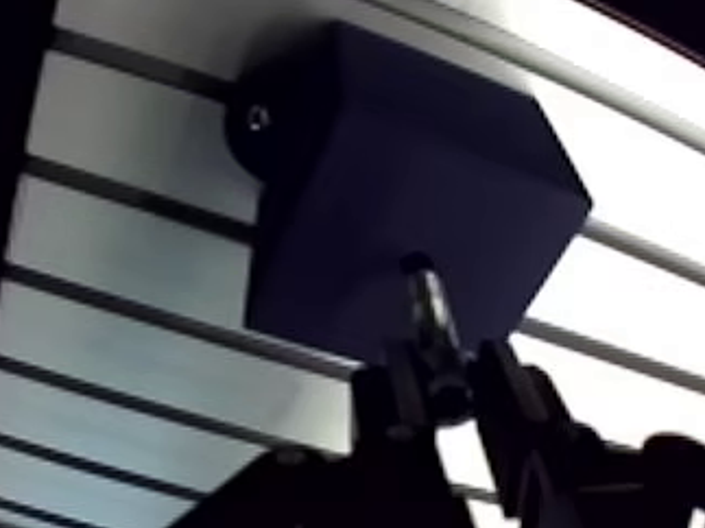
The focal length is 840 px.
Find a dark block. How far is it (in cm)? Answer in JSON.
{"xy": [402, 153], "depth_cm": 20.8}
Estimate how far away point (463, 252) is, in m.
0.224
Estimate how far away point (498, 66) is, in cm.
26.5
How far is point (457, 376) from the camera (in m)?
0.173
